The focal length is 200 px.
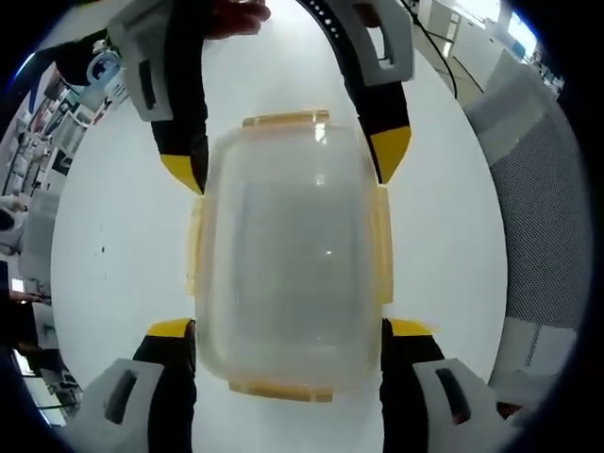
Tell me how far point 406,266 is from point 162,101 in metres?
0.208

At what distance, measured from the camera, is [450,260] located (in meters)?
0.151

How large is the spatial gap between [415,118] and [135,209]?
406 millimetres

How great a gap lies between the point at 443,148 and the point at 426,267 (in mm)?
143

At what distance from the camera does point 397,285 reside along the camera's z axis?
0.155m

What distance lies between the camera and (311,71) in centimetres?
23.2

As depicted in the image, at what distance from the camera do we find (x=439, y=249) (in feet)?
0.510

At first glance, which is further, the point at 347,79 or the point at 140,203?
the point at 140,203

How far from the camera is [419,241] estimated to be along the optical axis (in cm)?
16.1

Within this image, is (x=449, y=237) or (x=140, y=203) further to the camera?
(x=140, y=203)

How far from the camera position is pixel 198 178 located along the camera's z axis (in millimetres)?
107

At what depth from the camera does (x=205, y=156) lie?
4.13 inches

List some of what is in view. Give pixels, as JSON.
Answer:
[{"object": "clear container", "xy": [288, 250]}]

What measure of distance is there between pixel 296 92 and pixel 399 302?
27.1 centimetres

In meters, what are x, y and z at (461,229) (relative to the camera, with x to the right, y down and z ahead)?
(0.170, 0.001, 0.155)

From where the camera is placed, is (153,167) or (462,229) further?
(153,167)

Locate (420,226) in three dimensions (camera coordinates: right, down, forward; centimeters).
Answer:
(11.6, -0.1, 16.3)

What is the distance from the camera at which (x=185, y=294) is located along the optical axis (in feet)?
0.596
